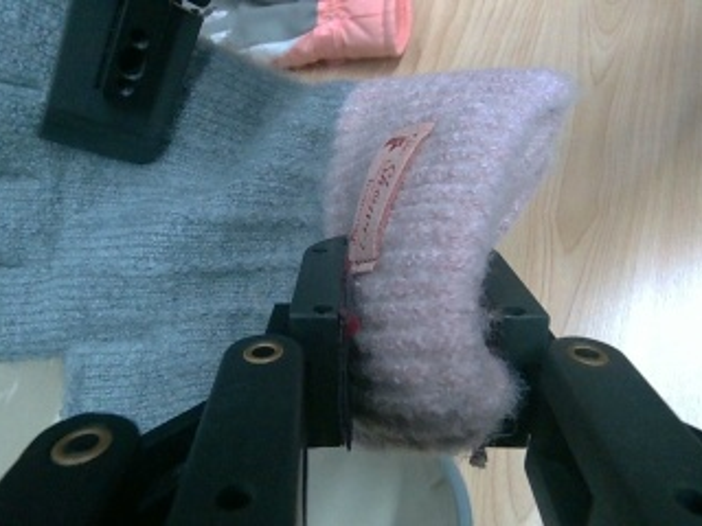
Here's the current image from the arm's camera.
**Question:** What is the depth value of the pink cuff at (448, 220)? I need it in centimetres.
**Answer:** 8.2

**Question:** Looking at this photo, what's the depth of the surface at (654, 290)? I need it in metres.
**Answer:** 0.258

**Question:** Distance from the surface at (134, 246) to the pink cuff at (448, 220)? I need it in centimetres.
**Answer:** 6.9

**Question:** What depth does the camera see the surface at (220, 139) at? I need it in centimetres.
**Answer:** 11.8

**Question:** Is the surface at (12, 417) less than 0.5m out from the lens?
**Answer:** yep

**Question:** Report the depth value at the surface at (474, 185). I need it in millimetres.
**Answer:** 84

